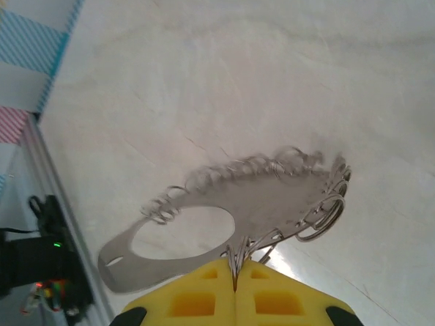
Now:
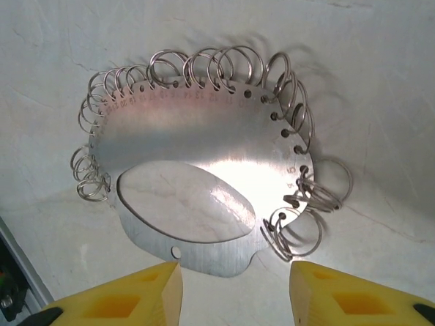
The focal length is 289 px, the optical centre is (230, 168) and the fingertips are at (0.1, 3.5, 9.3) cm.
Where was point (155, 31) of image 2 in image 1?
[266, 137]
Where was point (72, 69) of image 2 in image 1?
[182, 141]
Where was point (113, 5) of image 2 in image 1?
[232, 106]
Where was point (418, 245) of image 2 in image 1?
out of view
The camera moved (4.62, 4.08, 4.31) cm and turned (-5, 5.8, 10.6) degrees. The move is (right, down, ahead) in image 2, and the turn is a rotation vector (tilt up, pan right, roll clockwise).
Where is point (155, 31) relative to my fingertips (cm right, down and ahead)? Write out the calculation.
In image 1: (266, 137)
Lens distortion: small
With the camera's turn undone = (266, 137) rotated by (5, -5.8, -10.6) degrees = (228, 108)
Parallax in y = 108 - 31 = 77 px
Pixels from centre = 108 - 168 = -60 px
Depth = (focal length × move down - pixels from centre × move ahead) / parallax = (289 × 4.08 - (-60) × 4.31) / 77 = (1179.12 - (-258.6)) / 77 = 1437.72 / 77 = 18.7 cm
Right of the camera = (x - centre x) × depth / focal length = (155 - 230) × 18.7 / 289 = -4.9 cm
Down from the camera = (y - centre y) × depth / focal length = (31 - 168) × 18.7 / 289 = -8.9 cm
Offset = (right, down, depth) - fingertips = (-4.9, -8.9, 18.7) - (0.1, 3.5, 9.3) = (-5.0, -12.4, 9.4) cm
Would closing now pinch that exact spot? no
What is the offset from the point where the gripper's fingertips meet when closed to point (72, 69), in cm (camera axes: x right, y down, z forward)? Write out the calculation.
In image 1: (182, 141)
Lens distortion: small
With the camera's turn undone = (182, 141) rotated by (5, -5.8, -10.6) degrees = (144, 127)
Parallax in x = 144 - 72 = 72 px
Pixels from centre = 144 - 230 = -86 px
Depth = (focal length × move right - pixels from centre × move ahead) / parallax = (289 × 4.62 - (-86) × 4.31) / 72 = (1335.18 - (-370.66)) / 72 = 1705.84 / 72 = 23.7 cm
Right of the camera = (x - centre x) × depth / focal length = (72 - 230) × 23.7 / 289 = -13.0 cm
Down from the camera = (y - centre y) × depth / focal length = (69 - 168) × 23.7 / 289 = -8.1 cm
Offset = (right, down, depth) - fingertips = (-13.0, -8.1, 23.7) - (0.1, 3.5, 9.3) = (-13.1, -11.6, 14.4) cm
Would closing now pinch that exact spot? no
